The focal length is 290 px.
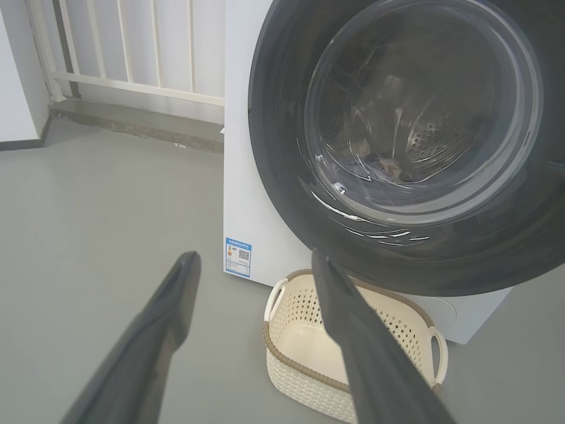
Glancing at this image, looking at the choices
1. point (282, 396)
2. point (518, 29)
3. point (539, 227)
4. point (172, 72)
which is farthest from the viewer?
point (172, 72)

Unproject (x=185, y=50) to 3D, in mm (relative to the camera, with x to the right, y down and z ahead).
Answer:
(-459, -768, 1362)

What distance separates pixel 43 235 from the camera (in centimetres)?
81.3

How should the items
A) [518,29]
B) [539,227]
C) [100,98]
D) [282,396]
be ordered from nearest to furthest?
[518,29], [539,227], [282,396], [100,98]

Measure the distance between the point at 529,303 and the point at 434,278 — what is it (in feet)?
1.837

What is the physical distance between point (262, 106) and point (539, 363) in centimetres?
83.7

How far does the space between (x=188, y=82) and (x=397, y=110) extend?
1257 millimetres

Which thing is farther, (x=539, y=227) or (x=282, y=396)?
(x=282, y=396)

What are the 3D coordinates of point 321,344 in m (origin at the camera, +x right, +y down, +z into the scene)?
(0.087, 0.296, 0.629)

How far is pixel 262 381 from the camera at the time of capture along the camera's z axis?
21.19 inches

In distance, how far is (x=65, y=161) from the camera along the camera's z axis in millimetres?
1258

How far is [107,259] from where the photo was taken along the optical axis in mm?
762

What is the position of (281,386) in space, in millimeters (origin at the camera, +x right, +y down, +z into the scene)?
(-2, 317, 501)

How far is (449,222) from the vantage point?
0.482m

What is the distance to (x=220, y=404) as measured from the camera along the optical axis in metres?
0.491

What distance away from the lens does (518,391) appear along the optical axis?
58.5 cm

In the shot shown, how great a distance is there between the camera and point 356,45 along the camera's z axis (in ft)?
1.480

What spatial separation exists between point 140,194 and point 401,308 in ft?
3.178

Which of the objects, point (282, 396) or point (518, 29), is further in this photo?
point (282, 396)

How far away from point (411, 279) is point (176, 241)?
0.655 metres

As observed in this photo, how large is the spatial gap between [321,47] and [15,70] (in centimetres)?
151.5

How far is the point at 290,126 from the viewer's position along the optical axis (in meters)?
0.509

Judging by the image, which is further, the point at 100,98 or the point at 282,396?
the point at 100,98
